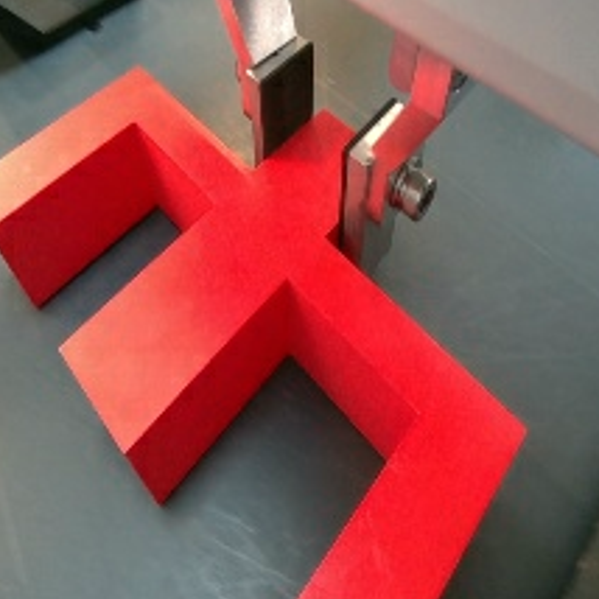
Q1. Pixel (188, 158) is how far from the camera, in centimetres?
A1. The depth is 15.6 centimetres.

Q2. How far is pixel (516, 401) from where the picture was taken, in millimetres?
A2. 136 millimetres, roughly.

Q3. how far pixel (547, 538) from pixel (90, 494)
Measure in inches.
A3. Around 5.1 inches.

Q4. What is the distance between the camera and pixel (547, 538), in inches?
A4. The camera is 4.7 inches from pixel (547, 538).

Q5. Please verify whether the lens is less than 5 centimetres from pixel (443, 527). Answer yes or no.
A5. No

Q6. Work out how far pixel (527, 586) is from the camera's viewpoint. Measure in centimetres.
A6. I'd say 11.3 centimetres.

